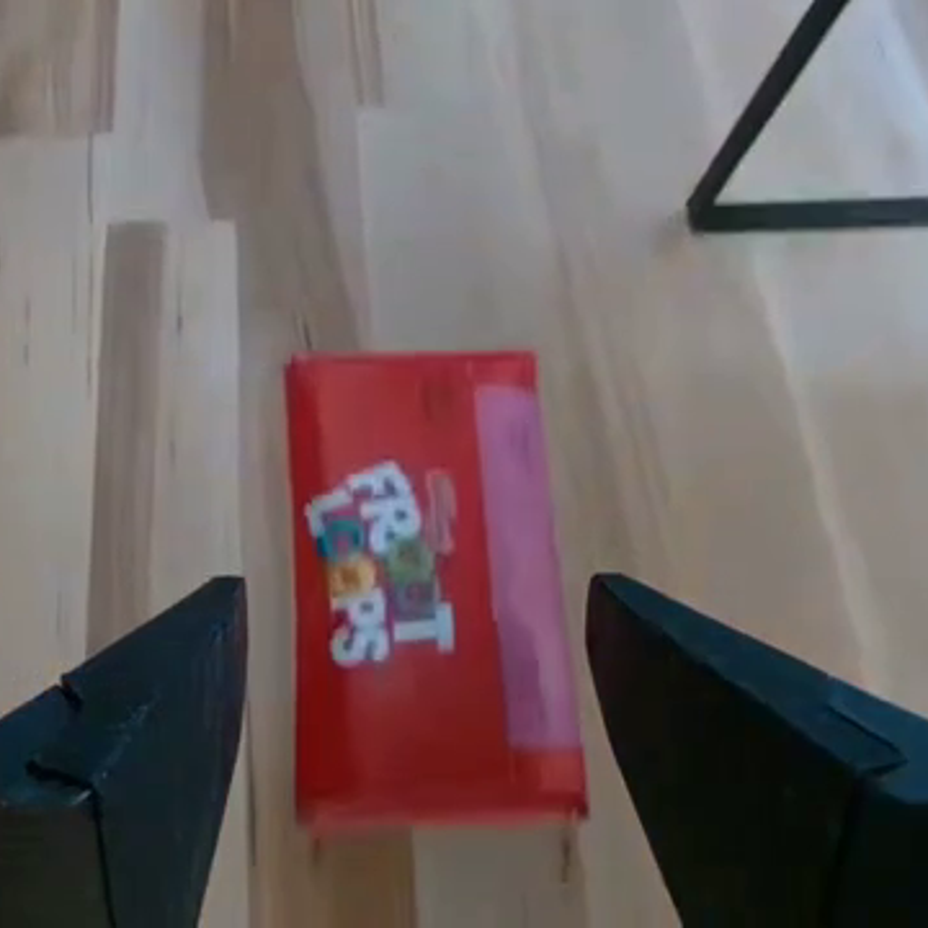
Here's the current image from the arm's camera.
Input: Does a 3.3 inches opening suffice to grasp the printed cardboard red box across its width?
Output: yes
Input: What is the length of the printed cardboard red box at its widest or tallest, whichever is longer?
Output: 2.7 inches
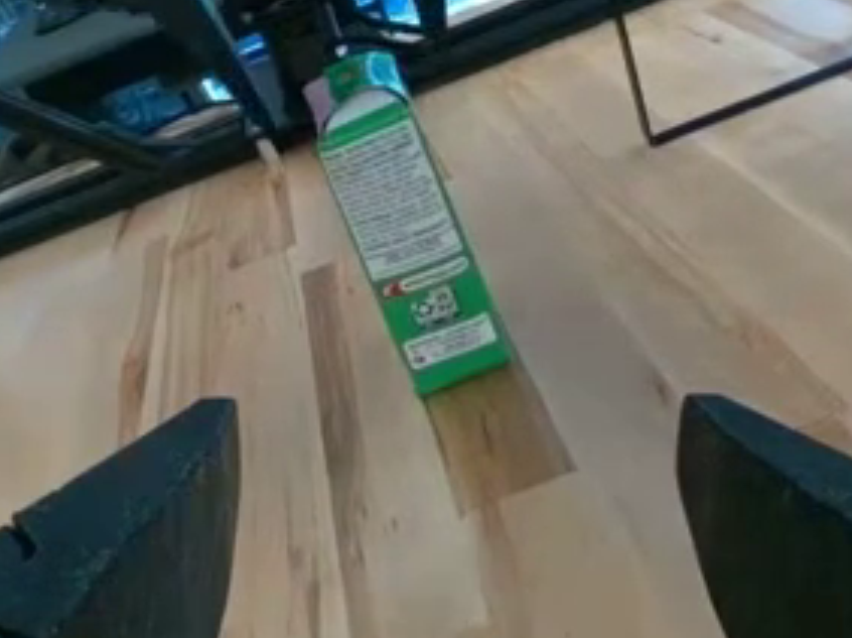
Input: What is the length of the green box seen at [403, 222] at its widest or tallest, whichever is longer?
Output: 5.3 inches
